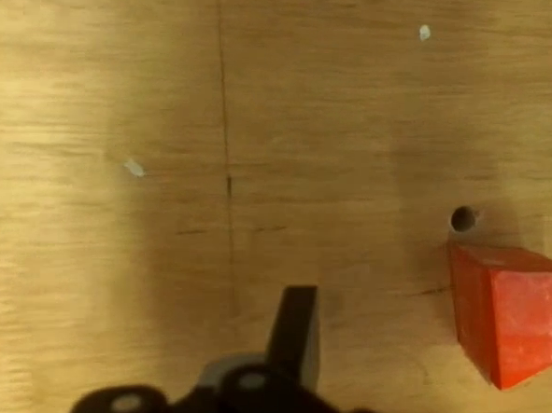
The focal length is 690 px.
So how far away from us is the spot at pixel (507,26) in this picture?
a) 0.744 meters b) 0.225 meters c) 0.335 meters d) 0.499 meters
b
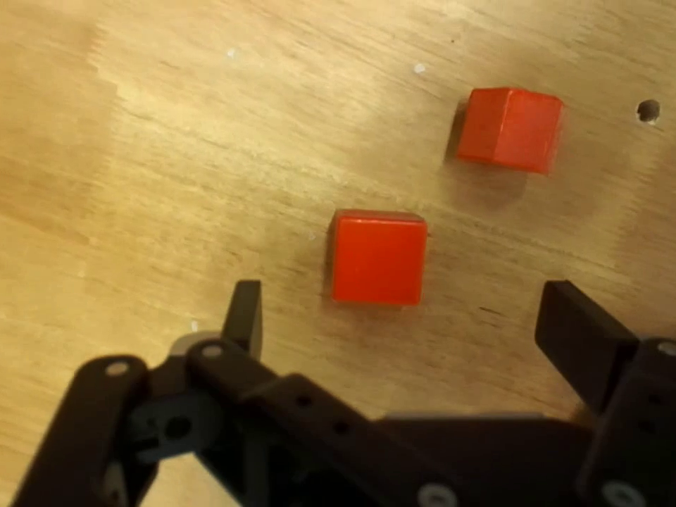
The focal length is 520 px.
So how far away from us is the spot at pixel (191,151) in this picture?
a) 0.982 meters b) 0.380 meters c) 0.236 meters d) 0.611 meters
c
